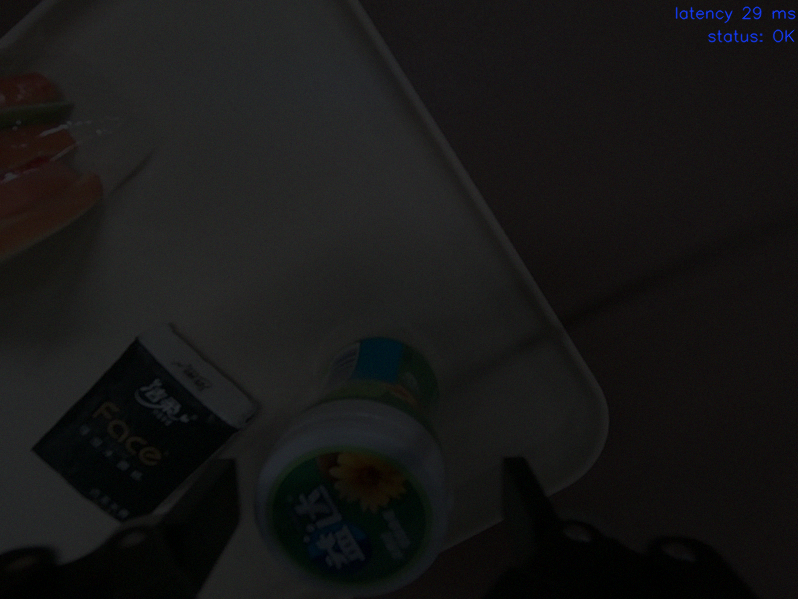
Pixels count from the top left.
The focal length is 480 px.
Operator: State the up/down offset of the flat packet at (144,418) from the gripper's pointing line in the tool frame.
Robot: 2 mm up
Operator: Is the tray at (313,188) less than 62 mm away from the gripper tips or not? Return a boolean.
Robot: false
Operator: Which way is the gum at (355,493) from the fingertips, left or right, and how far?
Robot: 3 mm left
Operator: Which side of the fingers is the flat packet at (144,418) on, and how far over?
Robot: 93 mm left
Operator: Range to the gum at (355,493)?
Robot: approx. 131 mm
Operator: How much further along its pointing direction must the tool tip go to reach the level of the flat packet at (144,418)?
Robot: approx. 34 mm
